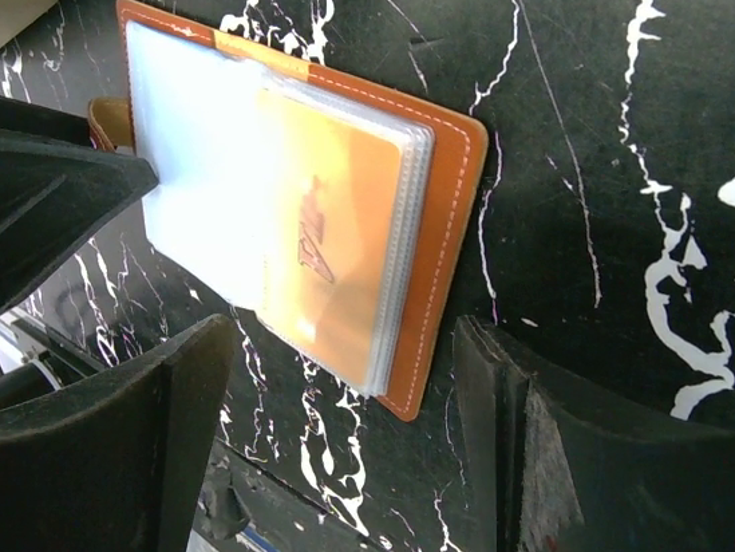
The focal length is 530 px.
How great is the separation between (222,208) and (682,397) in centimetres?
15.3

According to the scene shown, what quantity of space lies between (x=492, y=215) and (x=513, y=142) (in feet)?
0.064

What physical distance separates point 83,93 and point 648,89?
0.243m

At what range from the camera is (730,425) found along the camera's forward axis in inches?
4.59

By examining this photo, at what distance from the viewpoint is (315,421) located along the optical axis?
22.8 cm

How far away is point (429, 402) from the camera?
17.7cm

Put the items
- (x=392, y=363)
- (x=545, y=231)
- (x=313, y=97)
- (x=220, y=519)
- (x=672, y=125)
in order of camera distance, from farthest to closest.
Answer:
(x=220, y=519)
(x=392, y=363)
(x=313, y=97)
(x=545, y=231)
(x=672, y=125)

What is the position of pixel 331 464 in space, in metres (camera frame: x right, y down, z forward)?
(-0.016, 0.083, 0.233)

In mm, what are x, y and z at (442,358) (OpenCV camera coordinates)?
(23, 26, 165)

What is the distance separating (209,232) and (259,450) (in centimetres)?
13.0

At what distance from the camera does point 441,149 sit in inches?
5.19

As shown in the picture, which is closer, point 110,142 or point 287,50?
point 287,50

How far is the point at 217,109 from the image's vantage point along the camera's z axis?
175 millimetres

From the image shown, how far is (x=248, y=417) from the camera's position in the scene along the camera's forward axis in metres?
0.268

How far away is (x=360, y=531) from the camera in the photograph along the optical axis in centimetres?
24.0

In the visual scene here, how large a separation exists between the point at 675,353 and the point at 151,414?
0.362ft

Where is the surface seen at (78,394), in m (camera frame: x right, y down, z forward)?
(-0.048, 0.020, 0.087)

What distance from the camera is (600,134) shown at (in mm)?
110

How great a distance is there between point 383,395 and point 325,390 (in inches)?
1.50

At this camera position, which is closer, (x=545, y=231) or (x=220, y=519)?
(x=545, y=231)

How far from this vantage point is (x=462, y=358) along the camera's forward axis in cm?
14.0

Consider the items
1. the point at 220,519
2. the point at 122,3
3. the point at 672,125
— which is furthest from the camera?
the point at 220,519

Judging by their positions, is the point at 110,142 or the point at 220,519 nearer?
the point at 110,142
